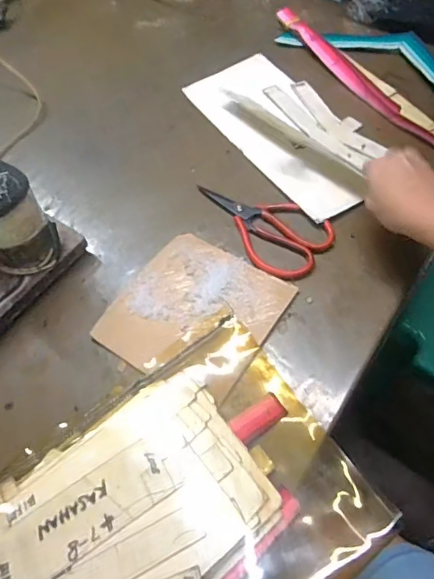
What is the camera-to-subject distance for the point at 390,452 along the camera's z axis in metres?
1.028

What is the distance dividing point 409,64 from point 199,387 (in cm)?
57.1

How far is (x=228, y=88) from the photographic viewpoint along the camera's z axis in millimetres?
667

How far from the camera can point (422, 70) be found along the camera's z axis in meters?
0.633

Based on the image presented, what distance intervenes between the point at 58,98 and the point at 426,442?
101.3 cm

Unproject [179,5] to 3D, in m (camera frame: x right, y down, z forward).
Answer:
(-0.067, -0.533, 0.838)

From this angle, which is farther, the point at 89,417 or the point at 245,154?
the point at 245,154

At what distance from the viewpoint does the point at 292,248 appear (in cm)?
51.3

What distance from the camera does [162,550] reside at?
0.357 m

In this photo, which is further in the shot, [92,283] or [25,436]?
[92,283]

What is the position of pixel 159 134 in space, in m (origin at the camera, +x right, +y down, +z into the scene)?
(-0.078, -0.221, 0.646)

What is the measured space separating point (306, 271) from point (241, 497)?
23.4 cm

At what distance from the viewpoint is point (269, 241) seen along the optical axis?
523 millimetres

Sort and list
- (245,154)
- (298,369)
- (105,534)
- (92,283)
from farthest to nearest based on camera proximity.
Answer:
(245,154)
(92,283)
(298,369)
(105,534)

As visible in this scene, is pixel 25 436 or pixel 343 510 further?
pixel 25 436

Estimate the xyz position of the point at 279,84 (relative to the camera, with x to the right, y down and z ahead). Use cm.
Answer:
(9.7, -31.3, 67.1)

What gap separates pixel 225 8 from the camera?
2.725 feet

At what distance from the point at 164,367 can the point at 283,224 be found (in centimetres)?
21.0

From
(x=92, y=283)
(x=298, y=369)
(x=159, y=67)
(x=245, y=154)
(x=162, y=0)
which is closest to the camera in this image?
(x=298, y=369)

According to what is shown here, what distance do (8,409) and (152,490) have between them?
0.179m

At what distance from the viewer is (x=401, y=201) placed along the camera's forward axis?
41.1 centimetres

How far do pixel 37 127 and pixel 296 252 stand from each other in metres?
0.436

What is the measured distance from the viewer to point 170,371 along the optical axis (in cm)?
45.1
